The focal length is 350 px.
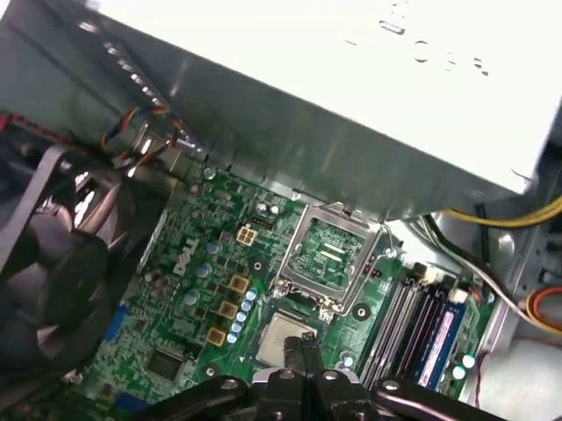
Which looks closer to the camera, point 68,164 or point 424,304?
point 68,164

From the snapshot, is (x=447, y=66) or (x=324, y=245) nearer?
(x=447, y=66)

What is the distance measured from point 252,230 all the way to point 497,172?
0.501 feet

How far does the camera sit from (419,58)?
96mm

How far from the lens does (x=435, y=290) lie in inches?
8.66

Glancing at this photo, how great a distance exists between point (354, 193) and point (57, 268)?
0.440ft

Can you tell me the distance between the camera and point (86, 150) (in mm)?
149

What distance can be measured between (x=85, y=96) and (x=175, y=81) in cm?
4.1

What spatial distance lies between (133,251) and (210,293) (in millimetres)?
67

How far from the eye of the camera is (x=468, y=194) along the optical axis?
11.0cm

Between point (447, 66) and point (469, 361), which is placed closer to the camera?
point (447, 66)

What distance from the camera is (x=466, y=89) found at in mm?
96

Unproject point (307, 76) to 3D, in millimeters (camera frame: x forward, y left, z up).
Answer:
(96, -7, 38)

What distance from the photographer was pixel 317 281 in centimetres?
23.1

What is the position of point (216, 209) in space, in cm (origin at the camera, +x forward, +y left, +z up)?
(23.6, 4.4, 0.4)

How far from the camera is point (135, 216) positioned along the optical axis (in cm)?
17.1

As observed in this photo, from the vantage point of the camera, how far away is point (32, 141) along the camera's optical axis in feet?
0.327

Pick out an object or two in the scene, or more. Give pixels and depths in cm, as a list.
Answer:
- power-supply box (351,96): 9.6 cm
